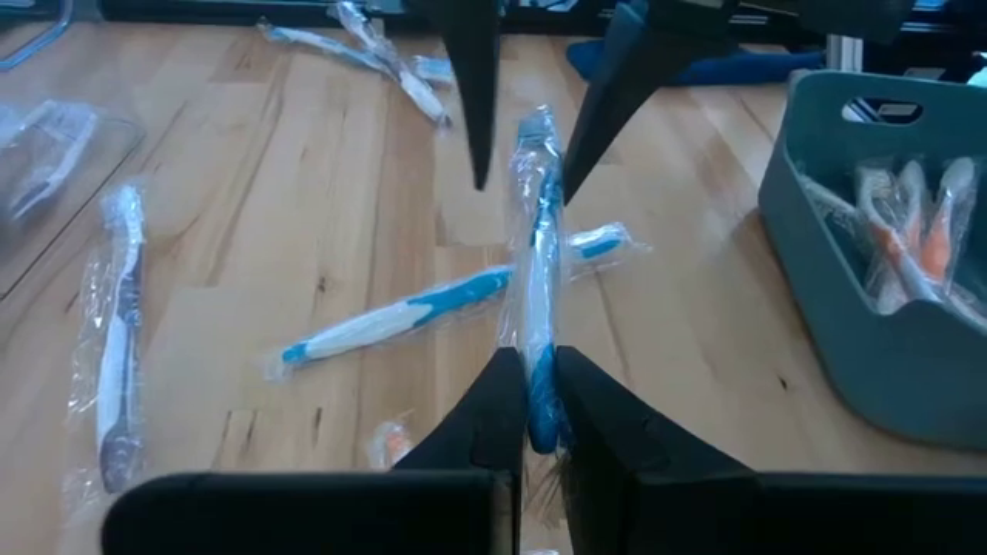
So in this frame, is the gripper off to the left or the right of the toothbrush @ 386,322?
right
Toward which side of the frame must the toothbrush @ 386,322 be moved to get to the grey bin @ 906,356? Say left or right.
right
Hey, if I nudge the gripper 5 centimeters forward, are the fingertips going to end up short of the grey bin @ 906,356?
yes
